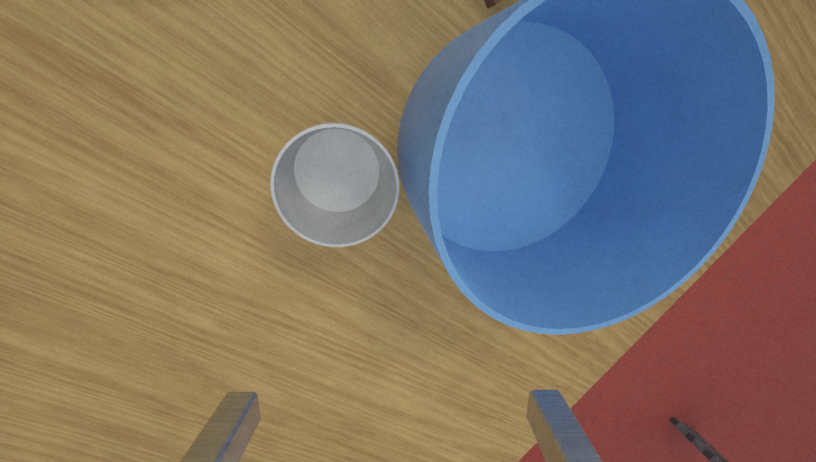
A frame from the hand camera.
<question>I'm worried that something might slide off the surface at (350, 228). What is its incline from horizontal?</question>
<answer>85°</answer>
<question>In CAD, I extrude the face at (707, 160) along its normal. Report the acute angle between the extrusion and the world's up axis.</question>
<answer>89°</answer>
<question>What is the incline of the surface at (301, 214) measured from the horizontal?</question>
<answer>84°</answer>
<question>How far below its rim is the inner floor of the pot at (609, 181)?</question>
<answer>101 mm</answer>
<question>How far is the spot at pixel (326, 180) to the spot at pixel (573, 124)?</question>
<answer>185 mm</answer>
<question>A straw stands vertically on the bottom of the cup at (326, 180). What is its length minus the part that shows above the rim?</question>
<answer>47 mm</answer>
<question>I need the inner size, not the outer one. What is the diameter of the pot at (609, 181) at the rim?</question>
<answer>168 mm</answer>
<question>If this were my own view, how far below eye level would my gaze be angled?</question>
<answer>66°</answer>
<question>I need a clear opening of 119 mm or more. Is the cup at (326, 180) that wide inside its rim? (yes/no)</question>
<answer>no</answer>
